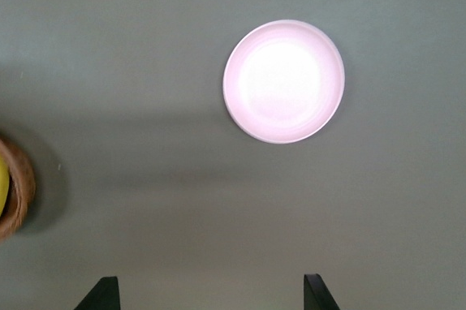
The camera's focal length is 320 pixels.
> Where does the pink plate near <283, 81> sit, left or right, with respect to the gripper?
right
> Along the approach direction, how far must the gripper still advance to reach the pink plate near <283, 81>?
391 mm
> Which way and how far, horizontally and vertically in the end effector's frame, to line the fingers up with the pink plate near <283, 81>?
right 102 mm, up 159 mm
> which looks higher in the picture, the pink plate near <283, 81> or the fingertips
the pink plate near <283, 81>
